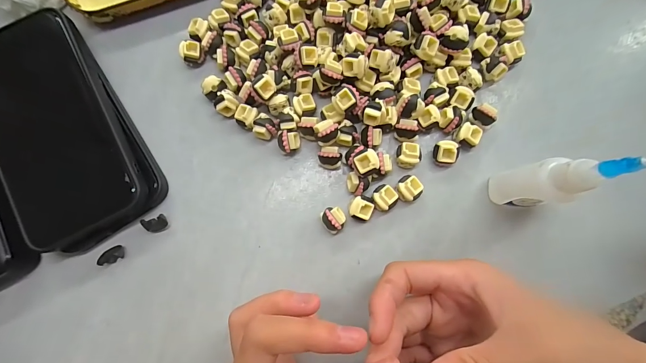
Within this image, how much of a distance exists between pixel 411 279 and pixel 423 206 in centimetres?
5.9

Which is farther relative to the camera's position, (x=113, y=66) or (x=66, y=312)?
(x=113, y=66)

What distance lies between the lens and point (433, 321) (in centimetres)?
17.3

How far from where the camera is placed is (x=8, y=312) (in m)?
0.21

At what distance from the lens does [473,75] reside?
21.1 cm

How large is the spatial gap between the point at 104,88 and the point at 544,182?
27.8 centimetres

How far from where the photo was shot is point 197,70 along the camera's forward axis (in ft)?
0.77

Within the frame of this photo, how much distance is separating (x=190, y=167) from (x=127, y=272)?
0.268 feet

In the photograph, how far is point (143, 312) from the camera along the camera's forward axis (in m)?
0.21

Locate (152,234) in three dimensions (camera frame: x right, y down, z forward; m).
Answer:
(-0.117, 0.036, 0.217)

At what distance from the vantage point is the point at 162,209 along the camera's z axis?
21.8 cm

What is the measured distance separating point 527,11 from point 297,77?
0.536 ft

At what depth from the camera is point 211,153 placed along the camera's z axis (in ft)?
0.73

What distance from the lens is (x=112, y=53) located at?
0.24m

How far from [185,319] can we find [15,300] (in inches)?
4.61

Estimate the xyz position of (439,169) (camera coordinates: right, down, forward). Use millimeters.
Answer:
(80, -8, 217)

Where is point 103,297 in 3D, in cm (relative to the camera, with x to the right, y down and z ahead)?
(-14.7, 7.8, 21.2)

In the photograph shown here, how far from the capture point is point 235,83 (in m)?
0.22

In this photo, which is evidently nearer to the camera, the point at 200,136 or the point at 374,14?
the point at 374,14

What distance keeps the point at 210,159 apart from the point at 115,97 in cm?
8.2
